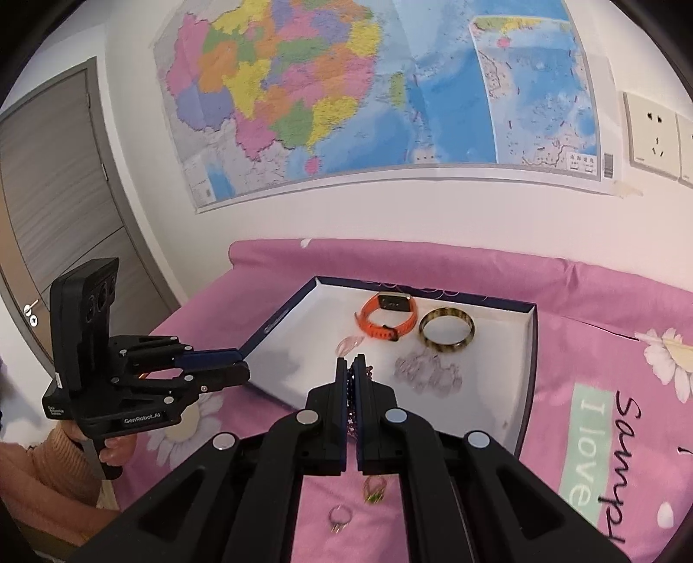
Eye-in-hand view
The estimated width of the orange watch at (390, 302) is 2.7 inches.
